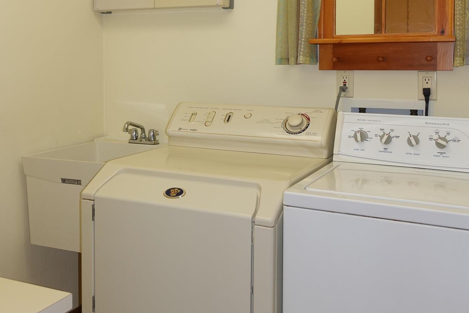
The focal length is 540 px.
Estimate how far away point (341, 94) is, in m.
2.23
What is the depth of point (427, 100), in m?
2.09
